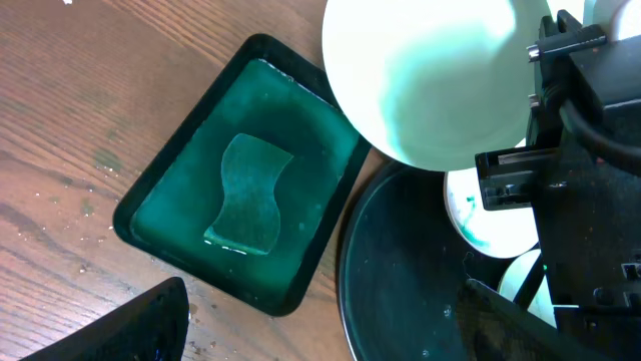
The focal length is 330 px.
How far off is the green tray at (230,207) from the hand's fingertips? In inches, please. Just the number.
Answer: 10.5
